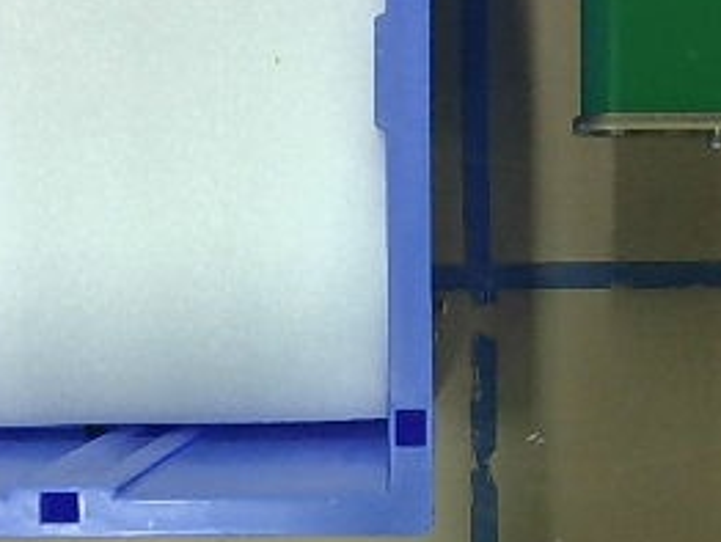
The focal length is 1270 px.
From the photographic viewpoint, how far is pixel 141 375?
0.439 meters

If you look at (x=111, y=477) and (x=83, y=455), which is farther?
(x=83, y=455)

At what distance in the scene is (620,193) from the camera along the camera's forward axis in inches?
18.33

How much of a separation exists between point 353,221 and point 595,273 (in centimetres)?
9.5

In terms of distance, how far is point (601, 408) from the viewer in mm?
465

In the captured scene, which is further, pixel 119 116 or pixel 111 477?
pixel 119 116

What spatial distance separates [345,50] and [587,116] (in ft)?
0.292

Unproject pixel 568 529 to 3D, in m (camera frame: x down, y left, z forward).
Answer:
(0.096, -0.077, 0.465)

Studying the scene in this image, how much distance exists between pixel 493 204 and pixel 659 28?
99 mm

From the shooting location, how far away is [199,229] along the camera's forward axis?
441 mm

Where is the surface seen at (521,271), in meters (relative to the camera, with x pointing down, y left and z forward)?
(0.000, -0.059, 0.467)

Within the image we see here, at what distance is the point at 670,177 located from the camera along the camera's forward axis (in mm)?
465

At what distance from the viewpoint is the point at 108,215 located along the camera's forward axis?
44.2 cm

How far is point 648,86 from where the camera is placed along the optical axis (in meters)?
0.394

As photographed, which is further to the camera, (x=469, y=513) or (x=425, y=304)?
(x=469, y=513)

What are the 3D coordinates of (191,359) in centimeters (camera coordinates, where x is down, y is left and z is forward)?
(3.0, 5.8, 43.8)

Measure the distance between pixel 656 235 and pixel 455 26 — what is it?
10.5 centimetres

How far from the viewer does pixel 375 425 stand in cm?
43.9

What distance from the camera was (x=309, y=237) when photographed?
438 mm

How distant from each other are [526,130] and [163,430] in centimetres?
16.9

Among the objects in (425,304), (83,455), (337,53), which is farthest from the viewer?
(337,53)

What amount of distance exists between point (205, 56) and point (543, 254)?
13.9cm

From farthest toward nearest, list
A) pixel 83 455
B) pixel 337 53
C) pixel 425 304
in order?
pixel 337 53 > pixel 83 455 > pixel 425 304
